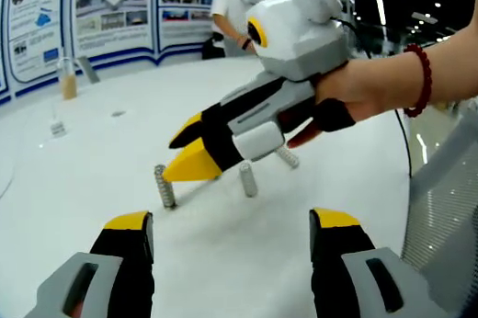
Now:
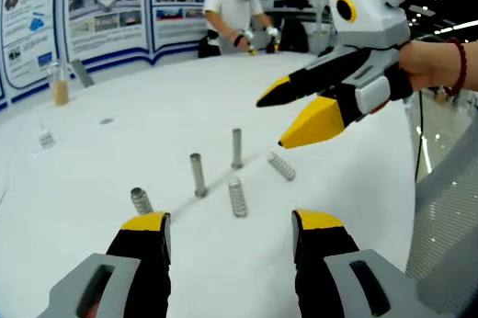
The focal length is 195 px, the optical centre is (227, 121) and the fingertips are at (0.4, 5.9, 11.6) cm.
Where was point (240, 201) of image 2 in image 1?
[250, 182]
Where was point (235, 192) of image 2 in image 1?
[246, 175]
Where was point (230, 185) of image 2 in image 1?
[241, 169]
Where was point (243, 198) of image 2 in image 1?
[253, 180]
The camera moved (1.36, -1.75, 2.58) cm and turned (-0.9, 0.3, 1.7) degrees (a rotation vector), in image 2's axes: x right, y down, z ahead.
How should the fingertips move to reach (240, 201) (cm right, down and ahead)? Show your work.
In image 1: (250, 182)
Lens distortion: too large to triangulate
Depth by eye: about 20.5 cm
Right of the camera: about 1.4 cm
Down from the camera: about 8.9 cm
From the fingertips = (right, down, depth) - fingertips = (1.4, 8.9, 20.5) - (0.4, 5.9, 11.6) = (1.0, 3.0, 8.9) cm
Would the fingertips close on that exact spot? no
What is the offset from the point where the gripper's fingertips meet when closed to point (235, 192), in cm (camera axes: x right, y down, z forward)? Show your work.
In image 1: (246, 175)
Lens distortion: too large to triangulate
Depth by eye: about 21.6 cm
Right of the camera: about 1.0 cm
Down from the camera: about 8.3 cm
From the fingertips = (right, down, depth) - fingertips = (1.0, 8.3, 21.6) - (0.4, 5.9, 11.6) = (0.6, 2.4, 10.0) cm
Would the fingertips close on that exact spot? no
